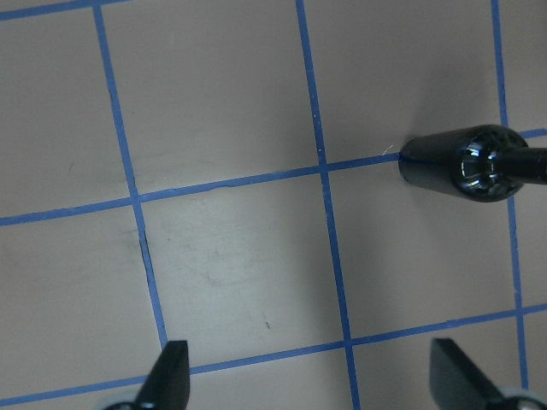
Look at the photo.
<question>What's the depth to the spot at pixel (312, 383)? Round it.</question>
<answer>54 centimeters.</answer>
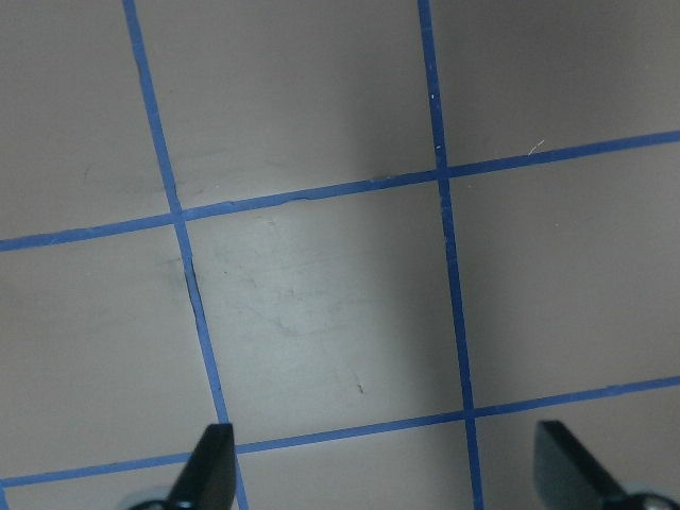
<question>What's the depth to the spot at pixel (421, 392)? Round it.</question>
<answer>48 centimeters.</answer>
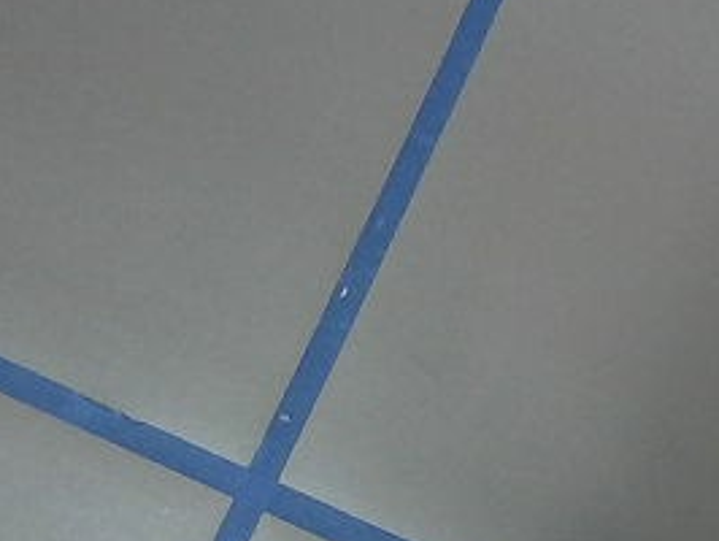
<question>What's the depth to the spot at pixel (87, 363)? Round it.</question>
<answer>41 centimeters.</answer>
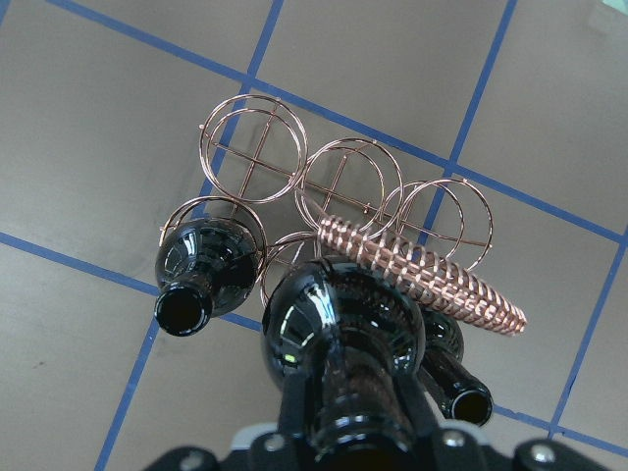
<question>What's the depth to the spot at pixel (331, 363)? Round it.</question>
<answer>15 centimeters.</answer>
